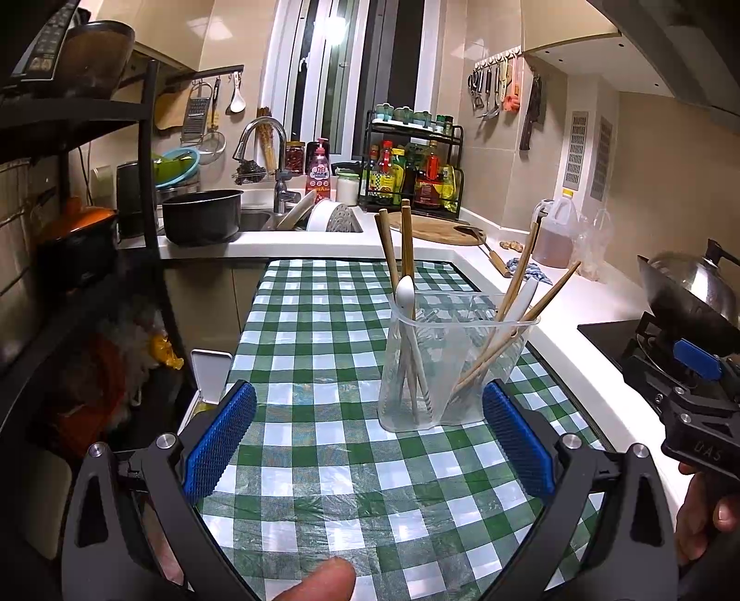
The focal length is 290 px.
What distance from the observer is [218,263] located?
0.657 meters

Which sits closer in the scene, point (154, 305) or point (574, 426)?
point (574, 426)

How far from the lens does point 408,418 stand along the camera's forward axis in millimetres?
288

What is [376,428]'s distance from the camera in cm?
29.7

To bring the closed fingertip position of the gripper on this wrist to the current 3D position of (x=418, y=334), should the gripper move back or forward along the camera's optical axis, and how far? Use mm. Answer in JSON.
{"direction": "forward", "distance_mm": 103}

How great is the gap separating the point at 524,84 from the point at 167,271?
1.212 metres

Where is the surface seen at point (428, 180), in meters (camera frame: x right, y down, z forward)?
(0.226, -0.476, 1.046)

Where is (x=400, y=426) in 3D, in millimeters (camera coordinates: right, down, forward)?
(33, 138, 292)

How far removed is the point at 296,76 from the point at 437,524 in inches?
59.77

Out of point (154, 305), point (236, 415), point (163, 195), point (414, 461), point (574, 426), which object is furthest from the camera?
point (163, 195)

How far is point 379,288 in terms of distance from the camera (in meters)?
0.600

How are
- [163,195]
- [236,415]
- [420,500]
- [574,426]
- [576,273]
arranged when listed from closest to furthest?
[236,415]
[420,500]
[574,426]
[576,273]
[163,195]

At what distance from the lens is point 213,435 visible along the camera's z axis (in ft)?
0.238

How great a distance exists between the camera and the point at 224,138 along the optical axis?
94.7 centimetres

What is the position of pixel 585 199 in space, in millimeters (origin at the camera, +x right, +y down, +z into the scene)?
(702, -333, 690)

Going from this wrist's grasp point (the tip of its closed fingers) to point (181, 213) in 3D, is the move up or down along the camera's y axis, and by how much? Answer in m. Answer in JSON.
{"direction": "up", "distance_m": 0.227}

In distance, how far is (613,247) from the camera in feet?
2.316

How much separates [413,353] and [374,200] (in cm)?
91.9

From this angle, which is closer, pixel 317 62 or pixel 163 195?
pixel 163 195

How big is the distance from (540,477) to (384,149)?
1.121m

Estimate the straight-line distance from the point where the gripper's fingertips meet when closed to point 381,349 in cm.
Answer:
29.6

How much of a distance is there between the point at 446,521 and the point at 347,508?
3.66 inches

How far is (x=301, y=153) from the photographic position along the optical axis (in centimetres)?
106.7

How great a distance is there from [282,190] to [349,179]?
277 millimetres

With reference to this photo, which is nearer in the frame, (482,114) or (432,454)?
(432,454)

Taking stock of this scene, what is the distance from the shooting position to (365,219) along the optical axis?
37.24 inches

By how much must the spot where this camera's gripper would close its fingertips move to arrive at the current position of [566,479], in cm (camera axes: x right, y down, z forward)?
(5.0, 1.0, -8.2)
